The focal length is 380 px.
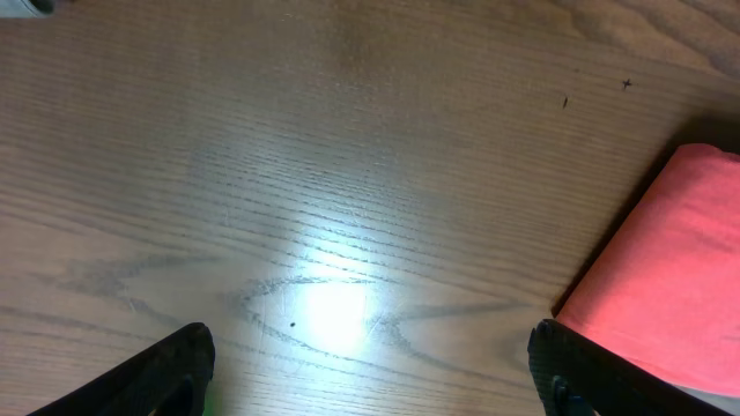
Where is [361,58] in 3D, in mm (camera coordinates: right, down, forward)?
(-6, -86, 213)

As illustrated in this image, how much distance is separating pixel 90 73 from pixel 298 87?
0.12 m

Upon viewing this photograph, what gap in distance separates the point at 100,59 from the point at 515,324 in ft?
1.06

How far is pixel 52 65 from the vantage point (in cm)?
20.4

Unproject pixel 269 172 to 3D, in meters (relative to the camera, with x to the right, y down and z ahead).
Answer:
(-0.064, -0.022, 0.235)

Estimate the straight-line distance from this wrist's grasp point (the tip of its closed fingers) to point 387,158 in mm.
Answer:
156

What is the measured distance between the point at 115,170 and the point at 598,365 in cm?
26.1

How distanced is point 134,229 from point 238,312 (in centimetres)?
9.0

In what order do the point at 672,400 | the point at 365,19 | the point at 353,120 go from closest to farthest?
the point at 672,400
the point at 365,19
the point at 353,120

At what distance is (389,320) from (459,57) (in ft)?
0.62

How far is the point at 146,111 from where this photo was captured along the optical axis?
0.22 metres

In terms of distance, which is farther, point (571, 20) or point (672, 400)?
point (571, 20)

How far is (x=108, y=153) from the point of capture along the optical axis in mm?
224

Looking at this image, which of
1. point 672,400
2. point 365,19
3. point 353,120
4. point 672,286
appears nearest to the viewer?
point 672,400

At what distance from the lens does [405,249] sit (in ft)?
0.86

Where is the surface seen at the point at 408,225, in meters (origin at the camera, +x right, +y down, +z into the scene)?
(0.024, 0.012, 0.254)

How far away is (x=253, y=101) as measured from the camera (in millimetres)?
218

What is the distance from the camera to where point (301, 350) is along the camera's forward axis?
0.946 feet

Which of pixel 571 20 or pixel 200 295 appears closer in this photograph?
pixel 571 20

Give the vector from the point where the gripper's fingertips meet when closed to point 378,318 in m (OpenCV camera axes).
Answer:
(0.005, 0.048, 0.186)

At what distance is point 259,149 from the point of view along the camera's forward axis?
0.753 feet

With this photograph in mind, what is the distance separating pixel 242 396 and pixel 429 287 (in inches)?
7.00

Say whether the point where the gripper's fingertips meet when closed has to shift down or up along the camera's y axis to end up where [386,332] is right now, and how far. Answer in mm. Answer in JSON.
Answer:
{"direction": "down", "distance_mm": 61}

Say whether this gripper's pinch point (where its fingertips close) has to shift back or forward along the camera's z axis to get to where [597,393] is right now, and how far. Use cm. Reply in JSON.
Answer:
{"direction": "back", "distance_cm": 2.8}

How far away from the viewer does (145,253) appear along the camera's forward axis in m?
0.25

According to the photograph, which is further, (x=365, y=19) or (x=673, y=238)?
(x=673, y=238)

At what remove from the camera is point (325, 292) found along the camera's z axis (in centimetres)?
27.0
